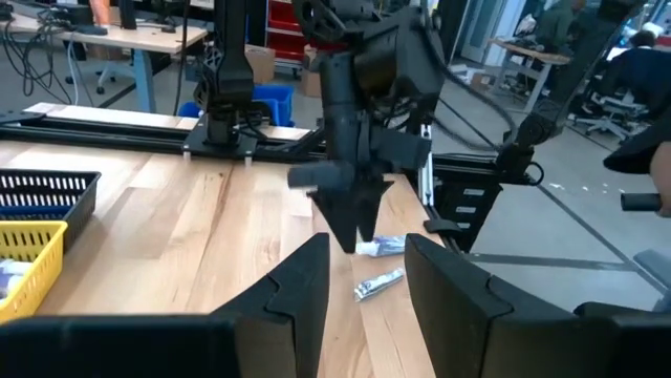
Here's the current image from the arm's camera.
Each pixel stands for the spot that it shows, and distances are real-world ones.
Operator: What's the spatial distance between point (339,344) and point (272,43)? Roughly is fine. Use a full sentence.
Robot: Measured in 3D, the distance from point (339,344) to point (272,43) is 4.48 m.
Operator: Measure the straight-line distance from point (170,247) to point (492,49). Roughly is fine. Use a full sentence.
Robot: The distance from point (170,247) to point (492,49) is 5.52 m.
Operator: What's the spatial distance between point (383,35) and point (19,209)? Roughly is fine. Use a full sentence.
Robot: The actual distance between point (383,35) and point (19,209) is close to 0.47 m.
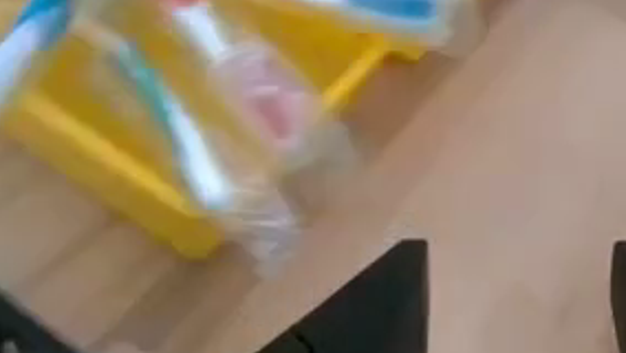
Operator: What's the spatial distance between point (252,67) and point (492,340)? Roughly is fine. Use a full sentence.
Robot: Measured in 3D, the distance from point (252,67) to point (492,340) is 0.12 m.
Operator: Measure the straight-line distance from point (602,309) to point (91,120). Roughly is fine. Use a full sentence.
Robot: The distance from point (602,309) to point (91,120) is 0.18 m.
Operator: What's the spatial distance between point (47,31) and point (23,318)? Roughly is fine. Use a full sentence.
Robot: The actual distance between point (47,31) and point (23,318) is close to 0.09 m.
